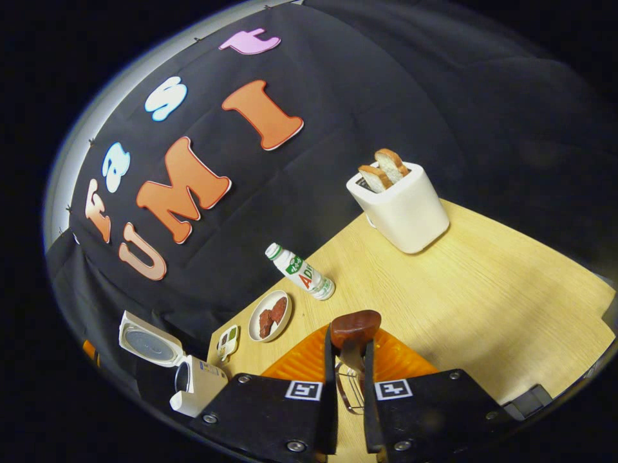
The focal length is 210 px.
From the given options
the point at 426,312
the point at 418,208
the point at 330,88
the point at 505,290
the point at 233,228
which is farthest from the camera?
the point at 233,228

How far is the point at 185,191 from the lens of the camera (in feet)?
2.158

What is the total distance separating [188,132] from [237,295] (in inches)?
31.81

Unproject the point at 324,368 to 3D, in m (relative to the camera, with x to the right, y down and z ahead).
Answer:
(0.004, 0.077, 0.082)

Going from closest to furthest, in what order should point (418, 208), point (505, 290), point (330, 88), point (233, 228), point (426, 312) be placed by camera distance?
point (505, 290), point (426, 312), point (418, 208), point (330, 88), point (233, 228)

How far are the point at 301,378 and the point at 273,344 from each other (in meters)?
0.490

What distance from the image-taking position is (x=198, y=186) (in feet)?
2.166

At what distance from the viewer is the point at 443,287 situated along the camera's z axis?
27.3 cm

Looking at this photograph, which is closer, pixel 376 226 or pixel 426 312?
pixel 426 312

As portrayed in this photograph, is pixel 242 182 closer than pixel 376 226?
No

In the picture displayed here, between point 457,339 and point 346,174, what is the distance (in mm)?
655

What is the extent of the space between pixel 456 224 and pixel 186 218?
2.811 feet

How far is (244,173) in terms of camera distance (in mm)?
670

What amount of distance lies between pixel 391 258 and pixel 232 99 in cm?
76.4

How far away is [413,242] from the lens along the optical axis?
0.342m

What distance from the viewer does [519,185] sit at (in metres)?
0.404

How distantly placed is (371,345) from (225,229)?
74.1 centimetres

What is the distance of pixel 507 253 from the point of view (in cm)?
21.0

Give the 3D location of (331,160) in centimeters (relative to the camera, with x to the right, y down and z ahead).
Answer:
(7.2, -27.9, 67.7)

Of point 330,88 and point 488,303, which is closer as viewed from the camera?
point 488,303

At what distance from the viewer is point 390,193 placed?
0.298 meters

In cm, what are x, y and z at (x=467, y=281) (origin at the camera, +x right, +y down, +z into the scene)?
(24.1, 8.9, 24.4)

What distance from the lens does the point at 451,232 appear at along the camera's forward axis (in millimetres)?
339
